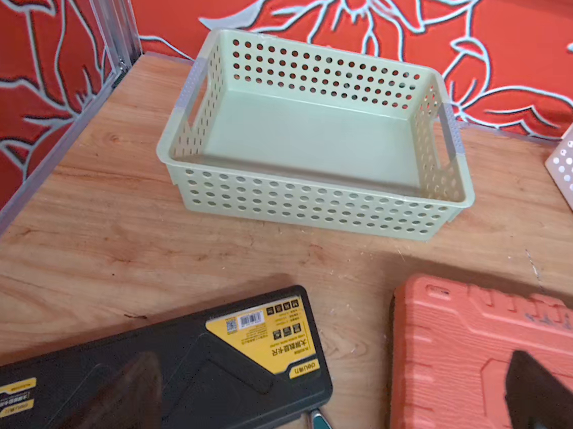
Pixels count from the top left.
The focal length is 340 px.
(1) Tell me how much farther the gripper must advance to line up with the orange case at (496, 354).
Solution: 11.8 centimeters
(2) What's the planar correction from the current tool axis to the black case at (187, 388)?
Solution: left: 10.2 centimeters / down: 15.2 centimeters
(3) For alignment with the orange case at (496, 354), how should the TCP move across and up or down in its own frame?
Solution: right: 13.1 centimeters / down: 15.2 centimeters
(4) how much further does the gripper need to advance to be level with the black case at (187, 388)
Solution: 9.2 centimeters
